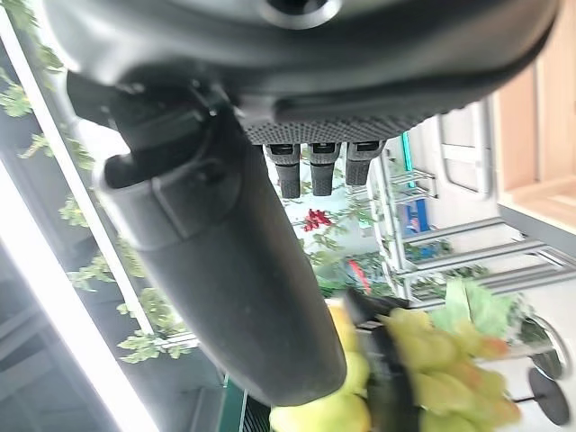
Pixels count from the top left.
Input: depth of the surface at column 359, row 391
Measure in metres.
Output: approximately 0.141 metres
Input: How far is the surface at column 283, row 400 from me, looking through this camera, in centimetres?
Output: approximately 8.2 centimetres
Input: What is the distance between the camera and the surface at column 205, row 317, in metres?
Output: approximately 0.061 metres
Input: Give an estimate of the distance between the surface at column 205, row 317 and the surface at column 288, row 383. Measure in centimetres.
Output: approximately 3.5 centimetres
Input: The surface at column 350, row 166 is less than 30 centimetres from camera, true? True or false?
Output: true
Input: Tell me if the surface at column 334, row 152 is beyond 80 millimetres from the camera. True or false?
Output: true
